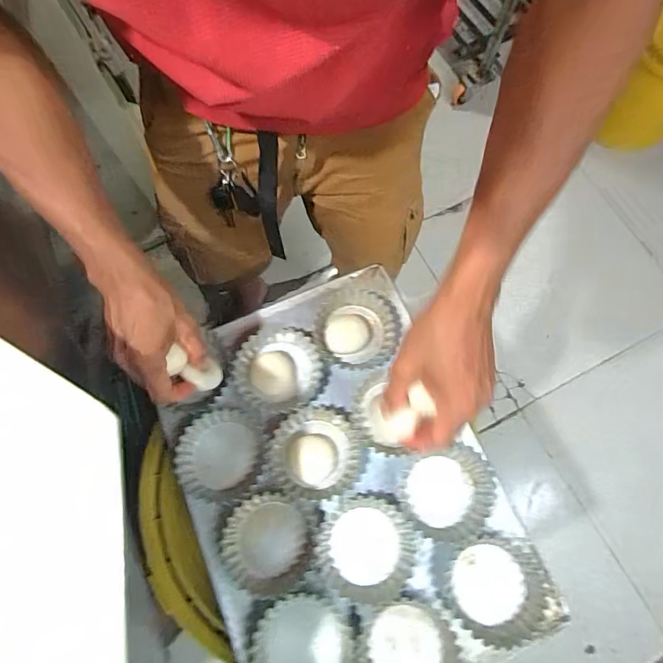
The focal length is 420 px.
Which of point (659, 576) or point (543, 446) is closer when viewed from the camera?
point (543, 446)

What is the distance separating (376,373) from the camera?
0.514 meters

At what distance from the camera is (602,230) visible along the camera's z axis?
49.31 inches

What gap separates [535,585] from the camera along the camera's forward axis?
0.437m

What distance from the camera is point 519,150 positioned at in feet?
0.930

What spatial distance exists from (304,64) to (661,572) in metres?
1.580

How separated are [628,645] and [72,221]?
1.362 m

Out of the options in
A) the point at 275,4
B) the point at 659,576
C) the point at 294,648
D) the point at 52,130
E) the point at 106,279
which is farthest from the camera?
the point at 659,576

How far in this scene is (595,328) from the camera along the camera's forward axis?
118.3cm

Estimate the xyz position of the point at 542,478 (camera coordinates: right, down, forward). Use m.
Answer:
(0.535, 0.372, 1.059)

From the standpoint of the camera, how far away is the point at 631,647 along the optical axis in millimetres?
963

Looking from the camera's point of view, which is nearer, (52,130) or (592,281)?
(52,130)

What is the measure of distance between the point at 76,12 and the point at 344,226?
0.747 meters

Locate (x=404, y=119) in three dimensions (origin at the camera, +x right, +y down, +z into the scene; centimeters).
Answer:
(8.8, -25.7, 50.6)

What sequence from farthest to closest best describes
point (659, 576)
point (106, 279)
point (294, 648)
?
point (659, 576), point (294, 648), point (106, 279)

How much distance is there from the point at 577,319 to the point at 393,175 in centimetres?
91.9

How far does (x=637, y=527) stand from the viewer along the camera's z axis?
1.264m

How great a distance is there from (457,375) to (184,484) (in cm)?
32.7

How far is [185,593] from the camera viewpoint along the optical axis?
1.644 feet

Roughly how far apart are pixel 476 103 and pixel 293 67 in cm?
118.2

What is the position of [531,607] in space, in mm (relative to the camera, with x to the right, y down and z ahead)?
(206, 284, 431)

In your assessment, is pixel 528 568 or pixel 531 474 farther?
pixel 531 474

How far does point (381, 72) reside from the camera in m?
0.391
